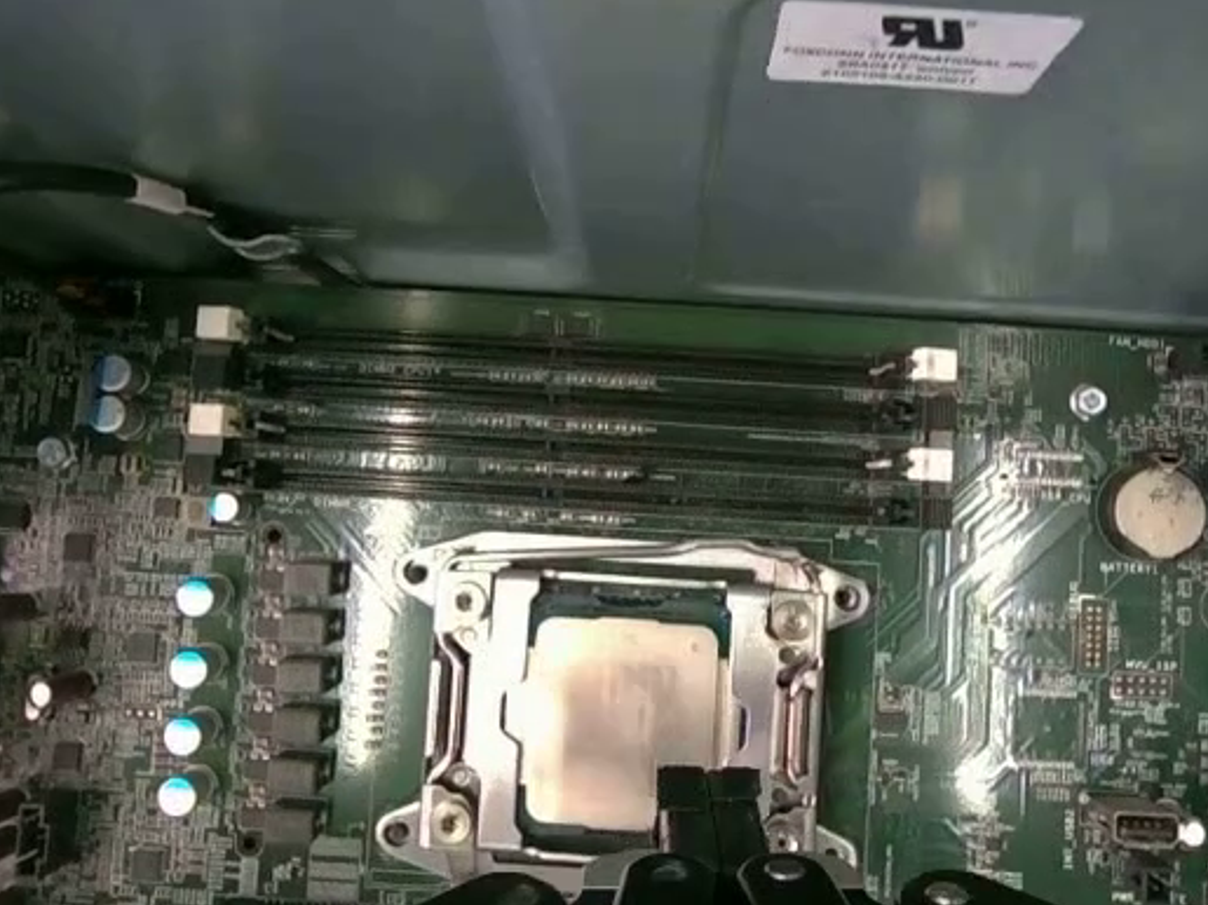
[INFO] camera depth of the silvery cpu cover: 7.7 inches
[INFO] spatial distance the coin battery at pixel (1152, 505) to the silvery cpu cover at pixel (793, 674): 3.4 inches
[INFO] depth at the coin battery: 7.8 inches
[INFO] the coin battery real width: 0.9 inches
